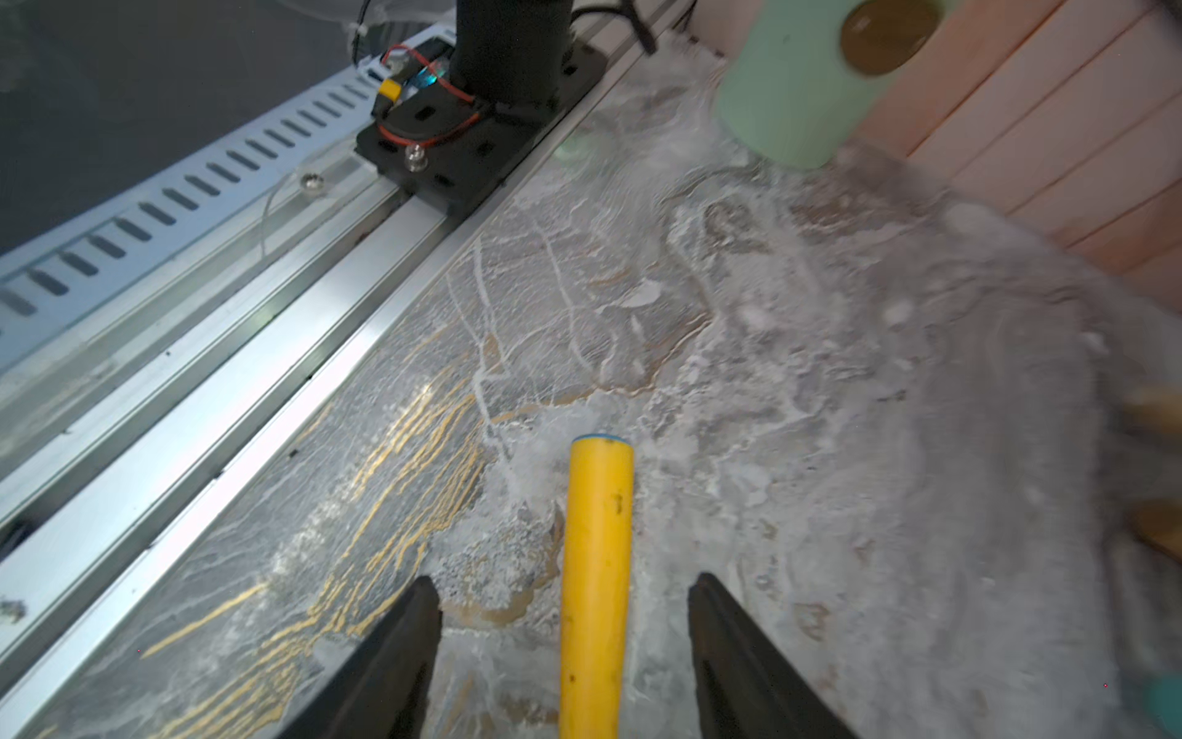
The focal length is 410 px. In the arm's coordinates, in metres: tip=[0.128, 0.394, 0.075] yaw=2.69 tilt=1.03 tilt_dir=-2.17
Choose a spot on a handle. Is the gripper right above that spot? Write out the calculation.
Handle: pixel (598, 543)
Where the gripper would land: (525, 611)
Offset right in the picture ≈ 0.019 m
Offset up in the picture ≈ 0.018 m
Picture right, in the arm's axes = (cos(yaw), sin(yaw)) = (cos(2.69), sin(2.69)) = (-0.900, 0.436)
Picture up, in the arm's axes = (-sin(yaw), cos(yaw)) = (-0.436, -0.900)
Move = offset right × picture right + offset up × picture up = 0.019 × (-0.900, 0.436) + 0.018 × (-0.436, -0.900) = (-0.025, -0.008) m
New position = tip + move = (0.128, 0.394) + (-0.025, -0.008) = (0.103, 0.386) m
Length of the move = √((-0.025)² + (-0.008)²) = 0.026 m
Lined up (within 0.02 m)? 0.026 ≥ 0.02, so no
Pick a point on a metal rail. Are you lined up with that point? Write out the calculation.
Metal rail: pixel (257, 358)
Where the gripper would land: (525, 611)
Offset right in the picture ≈ -0.115 m
Offset up in the picture ≈ 0.081 m
Picture right, in the arm's axes = (cos(yaw), sin(yaw)) = (cos(2.69), sin(2.69)) = (-0.900, 0.436)
Picture up, in the arm's axes = (-sin(yaw), cos(yaw)) = (-0.436, -0.900)
Move = offset right × picture right + offset up × picture up = -0.115 × (-0.900, 0.436) + 0.081 × (-0.436, -0.900) = (0.068, -0.123) m
New position = tip + move = (0.128, 0.394) + (0.068, -0.123) = (0.196, 0.271) m
Length of the move = √(0.068² + (-0.123)²) = 0.141 m
Lined up (within 0.02 m)? 0.141 ≥ 0.02, so no
